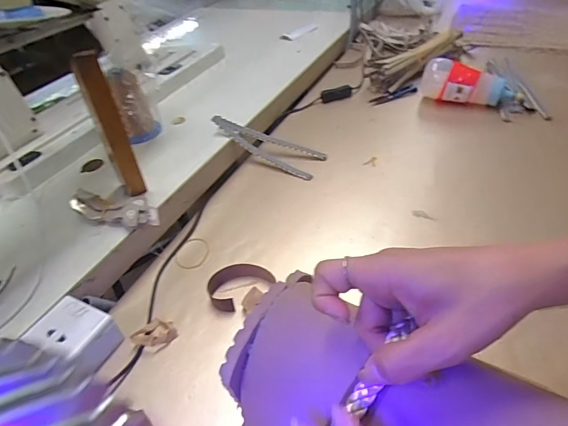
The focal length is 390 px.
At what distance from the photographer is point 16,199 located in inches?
21.35

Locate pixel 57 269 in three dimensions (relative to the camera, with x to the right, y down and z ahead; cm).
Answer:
(-26.0, 6.4, 44.6)

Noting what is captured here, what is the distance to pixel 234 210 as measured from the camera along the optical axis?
1.743ft

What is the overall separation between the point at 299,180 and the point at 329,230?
0.11m

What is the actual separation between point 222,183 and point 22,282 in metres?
0.28

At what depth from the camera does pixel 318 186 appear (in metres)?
0.56

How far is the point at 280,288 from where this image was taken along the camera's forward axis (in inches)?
11.58

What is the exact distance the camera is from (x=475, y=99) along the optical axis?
2.125 ft

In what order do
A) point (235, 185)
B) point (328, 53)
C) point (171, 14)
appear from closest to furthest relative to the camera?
point (235, 185), point (328, 53), point (171, 14)

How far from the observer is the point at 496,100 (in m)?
0.63

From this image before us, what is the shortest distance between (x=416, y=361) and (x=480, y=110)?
57.9 centimetres

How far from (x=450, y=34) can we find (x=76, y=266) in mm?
781

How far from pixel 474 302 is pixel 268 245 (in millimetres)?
311

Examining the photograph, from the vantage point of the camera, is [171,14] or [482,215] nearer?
[482,215]

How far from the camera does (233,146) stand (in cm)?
61.1

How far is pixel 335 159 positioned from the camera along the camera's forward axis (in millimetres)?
593

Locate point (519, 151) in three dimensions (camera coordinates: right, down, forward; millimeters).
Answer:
(347, -90, 571)

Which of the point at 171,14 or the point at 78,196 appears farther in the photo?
the point at 171,14

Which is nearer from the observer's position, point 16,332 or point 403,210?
point 16,332

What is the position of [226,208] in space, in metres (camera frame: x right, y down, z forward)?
(-0.079, -0.006, 0.536)

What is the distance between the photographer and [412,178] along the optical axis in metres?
0.54

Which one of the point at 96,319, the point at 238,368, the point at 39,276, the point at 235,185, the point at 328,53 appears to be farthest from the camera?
the point at 328,53

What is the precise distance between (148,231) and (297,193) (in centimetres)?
20.6
